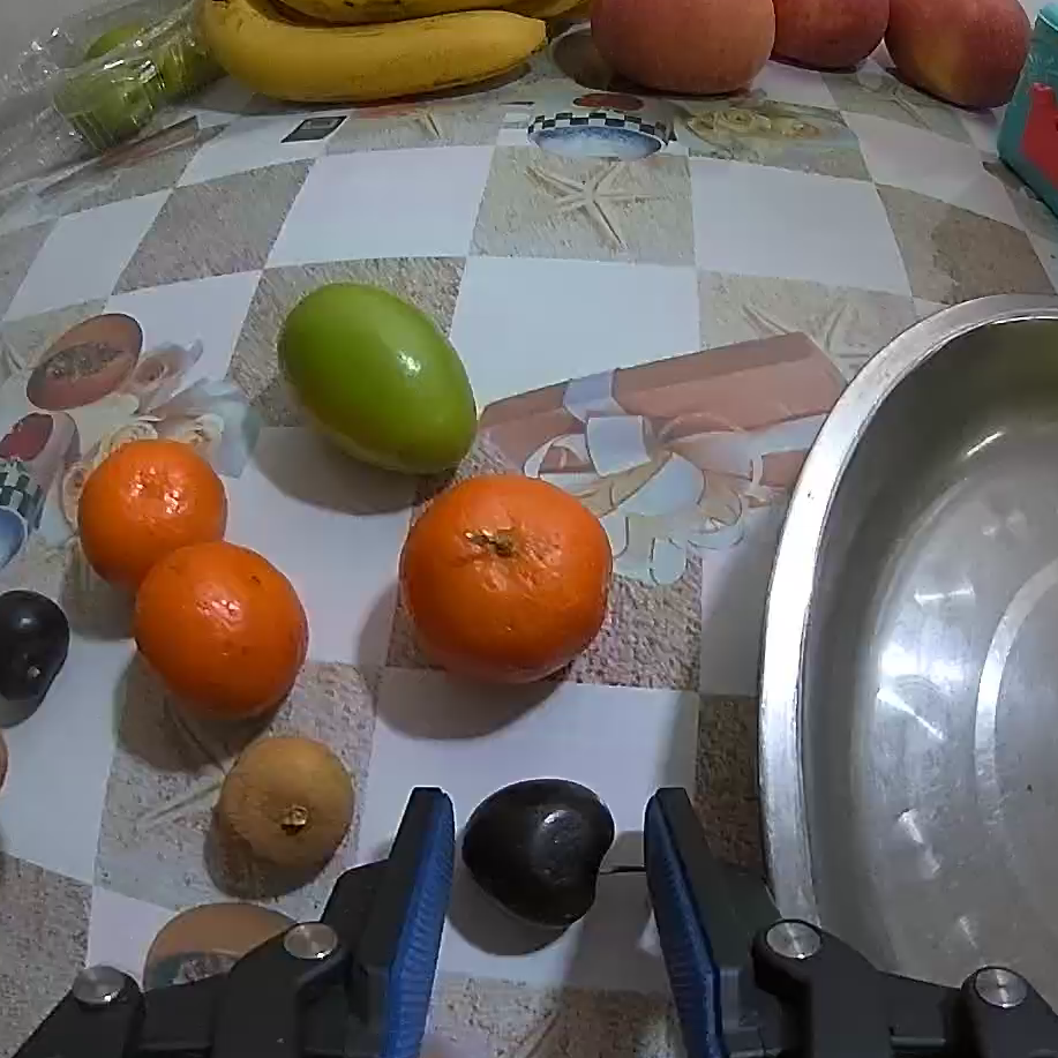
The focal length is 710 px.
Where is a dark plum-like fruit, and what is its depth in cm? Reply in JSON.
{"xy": [540, 850], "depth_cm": 11.6}
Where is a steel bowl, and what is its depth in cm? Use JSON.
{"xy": [823, 573], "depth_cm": 11.8}
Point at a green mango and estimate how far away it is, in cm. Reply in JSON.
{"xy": [379, 395], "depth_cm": 13.9}
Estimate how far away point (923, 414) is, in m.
0.14
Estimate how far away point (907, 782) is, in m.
0.13
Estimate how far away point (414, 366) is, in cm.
13.9
